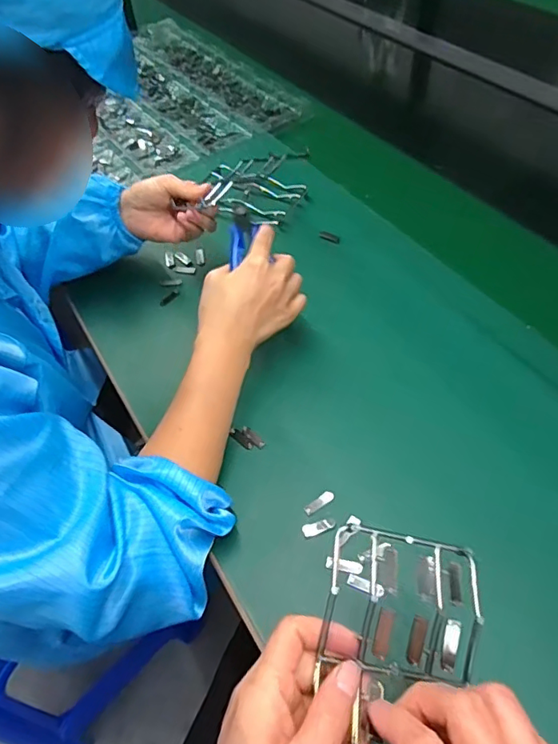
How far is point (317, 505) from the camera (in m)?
0.435
